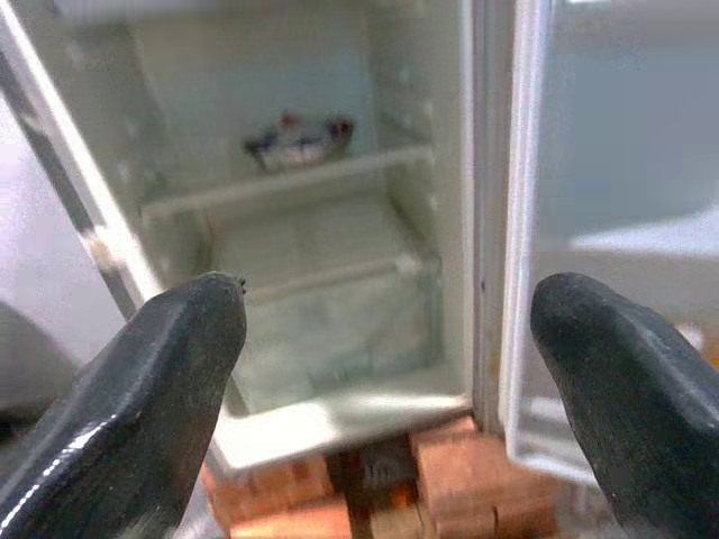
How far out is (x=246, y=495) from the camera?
0.78 meters

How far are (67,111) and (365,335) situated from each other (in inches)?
19.79

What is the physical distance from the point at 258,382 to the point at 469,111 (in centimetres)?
52.1

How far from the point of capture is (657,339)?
0.07 m

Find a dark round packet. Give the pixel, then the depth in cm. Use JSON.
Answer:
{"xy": [298, 140], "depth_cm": 61.1}

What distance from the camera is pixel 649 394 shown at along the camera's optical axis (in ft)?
0.21

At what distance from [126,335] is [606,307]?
0.08m

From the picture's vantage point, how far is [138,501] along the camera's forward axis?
0.202ft

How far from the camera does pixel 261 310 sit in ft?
2.21

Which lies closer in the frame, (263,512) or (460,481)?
(460,481)

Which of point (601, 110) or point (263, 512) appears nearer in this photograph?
point (601, 110)

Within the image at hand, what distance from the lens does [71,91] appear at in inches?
17.97

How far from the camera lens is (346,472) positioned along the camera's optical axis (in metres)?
0.93

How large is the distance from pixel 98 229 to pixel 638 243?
1.737ft

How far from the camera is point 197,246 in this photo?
78.0cm

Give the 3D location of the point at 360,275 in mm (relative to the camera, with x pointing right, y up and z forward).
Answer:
(-7, -7, 684)

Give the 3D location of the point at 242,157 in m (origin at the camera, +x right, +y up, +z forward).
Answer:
(-0.162, 0.150, 0.606)

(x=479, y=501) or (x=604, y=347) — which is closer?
(x=604, y=347)
